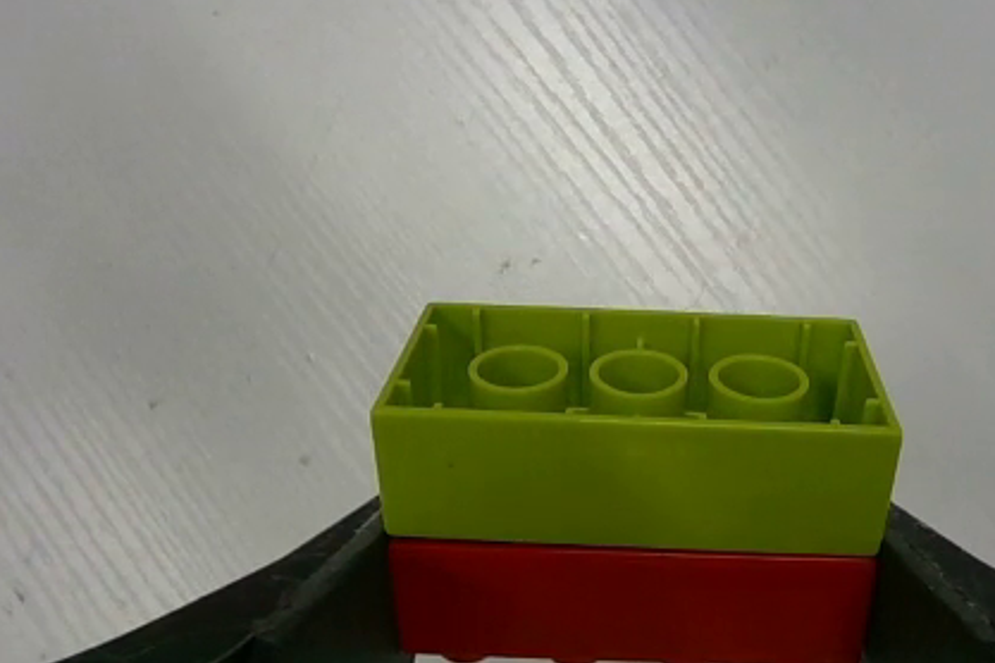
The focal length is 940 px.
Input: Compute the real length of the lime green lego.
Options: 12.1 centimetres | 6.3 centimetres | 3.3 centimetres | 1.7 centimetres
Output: 6.3 centimetres
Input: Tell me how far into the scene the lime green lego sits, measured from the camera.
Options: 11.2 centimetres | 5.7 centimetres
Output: 11.2 centimetres
